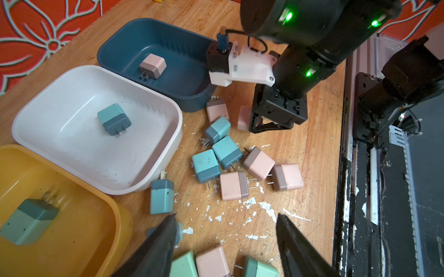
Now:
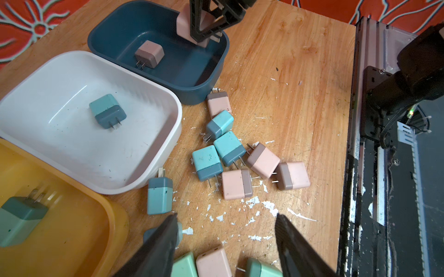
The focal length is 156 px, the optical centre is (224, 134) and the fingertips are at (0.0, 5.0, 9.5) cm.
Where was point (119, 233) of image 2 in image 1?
[124, 232]
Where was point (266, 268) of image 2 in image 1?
[263, 265]
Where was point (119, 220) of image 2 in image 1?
[124, 219]
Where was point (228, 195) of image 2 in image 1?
[225, 196]
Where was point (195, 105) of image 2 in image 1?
[194, 112]
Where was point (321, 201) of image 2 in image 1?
[315, 202]
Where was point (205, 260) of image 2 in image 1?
[204, 257]
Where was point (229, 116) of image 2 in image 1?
[226, 122]
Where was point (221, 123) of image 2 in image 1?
[219, 128]
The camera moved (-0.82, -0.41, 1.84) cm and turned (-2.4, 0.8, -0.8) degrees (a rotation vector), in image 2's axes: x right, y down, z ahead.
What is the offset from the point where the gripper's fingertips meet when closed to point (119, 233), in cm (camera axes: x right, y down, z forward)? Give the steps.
Match in image 1: (124, 232)
Lens distortion: small, but non-square pixels can throw off triangulation
Estimated depth ≈ 19.0 cm
Right of the camera ≈ -12.8 cm
Down from the camera ≈ 11.5 cm
Offset = (right, down, depth) - fingertips = (-12.8, 11.5, 19.0) - (0.0, 5.0, 9.5) = (-12.8, 6.5, 9.5) cm
If I closed now, would that point be between the fingertips? no
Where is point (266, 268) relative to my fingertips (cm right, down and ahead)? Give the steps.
Match in image 1: (263, 265)
Lens distortion: small, but non-square pixels can throw off triangulation
Estimated depth ≈ 20.6 cm
Right of the camera ≈ 5.6 cm
Down from the camera ≈ 16.7 cm
Offset = (right, down, depth) - fingertips = (5.6, 16.7, 20.6) - (0.0, 5.0, 9.5) = (5.6, 11.7, 11.1) cm
If I closed now, would that point be between the fingertips? no
